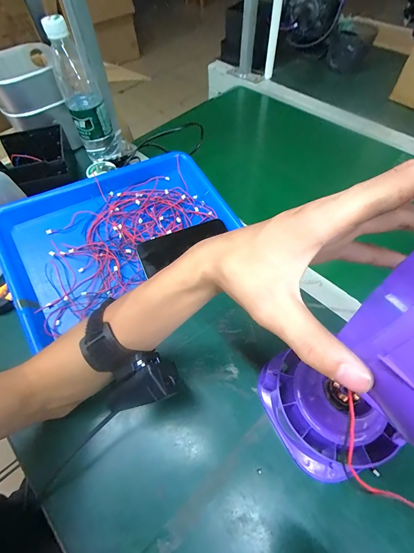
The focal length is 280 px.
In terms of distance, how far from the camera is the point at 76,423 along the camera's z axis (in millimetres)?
321

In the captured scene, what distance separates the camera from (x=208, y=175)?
0.999 metres

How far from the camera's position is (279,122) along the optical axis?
85.2 centimetres

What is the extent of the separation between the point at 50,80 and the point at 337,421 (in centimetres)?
68.8

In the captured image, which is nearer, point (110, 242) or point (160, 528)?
point (160, 528)

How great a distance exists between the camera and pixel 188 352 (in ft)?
1.184

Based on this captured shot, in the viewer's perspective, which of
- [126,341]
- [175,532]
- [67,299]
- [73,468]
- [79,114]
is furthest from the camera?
[79,114]

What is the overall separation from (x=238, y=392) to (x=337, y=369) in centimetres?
23.0

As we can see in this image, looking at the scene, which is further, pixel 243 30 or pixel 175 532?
pixel 243 30

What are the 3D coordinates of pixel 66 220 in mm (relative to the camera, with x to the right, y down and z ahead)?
(-224, -89, 440)

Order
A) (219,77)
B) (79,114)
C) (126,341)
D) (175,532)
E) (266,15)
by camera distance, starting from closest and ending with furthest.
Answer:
(126,341)
(175,532)
(79,114)
(266,15)
(219,77)

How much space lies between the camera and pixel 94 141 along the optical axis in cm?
53.3

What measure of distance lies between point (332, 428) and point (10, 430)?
0.309m

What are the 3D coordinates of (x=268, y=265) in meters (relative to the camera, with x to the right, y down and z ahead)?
(0.036, -0.007, 0.160)

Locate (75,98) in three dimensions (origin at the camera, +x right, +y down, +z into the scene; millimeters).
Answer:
(-237, -320, 498)

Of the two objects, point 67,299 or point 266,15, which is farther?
point 266,15

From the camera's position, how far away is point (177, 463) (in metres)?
0.300

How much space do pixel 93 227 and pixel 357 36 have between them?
85.8cm

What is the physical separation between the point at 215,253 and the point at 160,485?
0.263 m

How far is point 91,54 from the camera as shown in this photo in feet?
1.565

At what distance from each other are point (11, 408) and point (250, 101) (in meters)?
0.885

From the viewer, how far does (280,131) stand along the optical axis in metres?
0.872

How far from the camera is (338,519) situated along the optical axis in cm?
27.0
